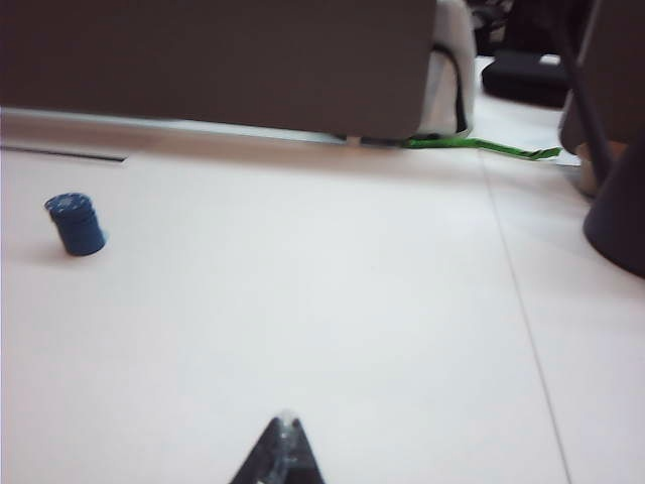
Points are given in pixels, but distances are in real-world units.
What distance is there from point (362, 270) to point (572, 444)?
0.765ft

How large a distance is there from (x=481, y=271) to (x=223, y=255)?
273 millimetres

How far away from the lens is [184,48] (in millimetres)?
685

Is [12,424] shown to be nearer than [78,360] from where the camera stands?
Yes

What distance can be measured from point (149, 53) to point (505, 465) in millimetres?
700

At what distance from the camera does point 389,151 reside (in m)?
0.74

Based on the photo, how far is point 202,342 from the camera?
0.39 meters

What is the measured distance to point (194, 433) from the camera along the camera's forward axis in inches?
12.53

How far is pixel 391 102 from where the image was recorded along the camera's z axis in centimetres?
68.6

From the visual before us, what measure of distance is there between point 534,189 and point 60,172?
0.66 m

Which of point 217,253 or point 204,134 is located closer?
point 217,253

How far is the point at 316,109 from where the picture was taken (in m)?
0.71

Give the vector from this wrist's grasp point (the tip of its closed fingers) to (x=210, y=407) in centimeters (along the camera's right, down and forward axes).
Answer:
(-7.7, 8.4, 23.9)

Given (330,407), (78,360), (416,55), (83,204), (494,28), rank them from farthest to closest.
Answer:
(494,28), (416,55), (83,204), (78,360), (330,407)

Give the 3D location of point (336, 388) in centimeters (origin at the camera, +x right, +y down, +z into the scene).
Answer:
(0.6, 11.4, 35.2)

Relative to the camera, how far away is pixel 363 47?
2.120 ft

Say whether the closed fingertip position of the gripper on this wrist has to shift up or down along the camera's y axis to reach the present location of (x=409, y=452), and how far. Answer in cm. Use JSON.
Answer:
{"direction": "down", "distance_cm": 10.6}

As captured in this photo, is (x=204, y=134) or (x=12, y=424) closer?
(x=12, y=424)

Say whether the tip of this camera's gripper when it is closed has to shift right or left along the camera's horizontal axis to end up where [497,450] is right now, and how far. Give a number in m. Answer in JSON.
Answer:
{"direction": "right", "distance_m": 0.125}

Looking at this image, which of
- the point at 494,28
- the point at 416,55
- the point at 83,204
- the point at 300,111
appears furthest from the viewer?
the point at 494,28

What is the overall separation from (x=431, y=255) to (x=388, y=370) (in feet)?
0.57

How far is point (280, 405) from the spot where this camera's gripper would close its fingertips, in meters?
0.26

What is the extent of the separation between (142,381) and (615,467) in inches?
13.40

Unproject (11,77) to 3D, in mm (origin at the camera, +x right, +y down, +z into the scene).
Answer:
(-525, -271, 758)

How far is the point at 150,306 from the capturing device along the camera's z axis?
421mm

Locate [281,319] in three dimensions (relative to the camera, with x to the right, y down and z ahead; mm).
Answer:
(-42, 71, 412)

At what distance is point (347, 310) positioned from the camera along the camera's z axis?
425 mm
